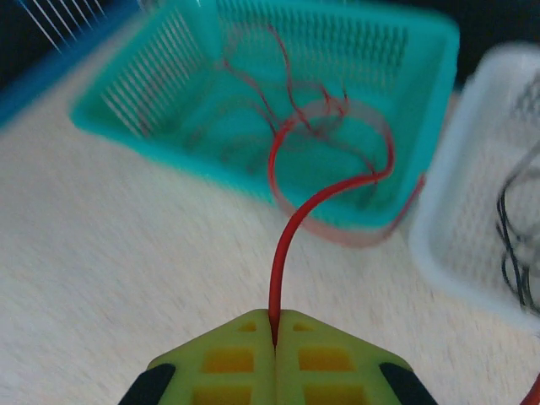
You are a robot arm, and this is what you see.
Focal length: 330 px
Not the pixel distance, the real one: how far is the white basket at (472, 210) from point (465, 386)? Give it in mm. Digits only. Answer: 171
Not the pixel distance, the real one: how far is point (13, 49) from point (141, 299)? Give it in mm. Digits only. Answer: 471
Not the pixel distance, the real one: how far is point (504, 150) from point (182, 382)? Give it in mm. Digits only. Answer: 435
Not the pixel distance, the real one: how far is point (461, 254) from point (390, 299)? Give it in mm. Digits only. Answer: 87
